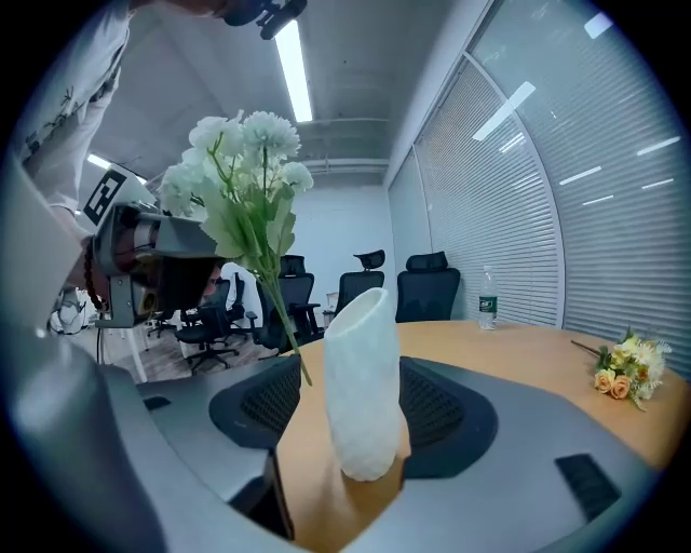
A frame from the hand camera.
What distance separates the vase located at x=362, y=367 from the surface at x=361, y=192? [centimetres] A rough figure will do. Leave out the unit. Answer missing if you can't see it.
310
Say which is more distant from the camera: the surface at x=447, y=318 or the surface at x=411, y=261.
surface at x=411, y=261
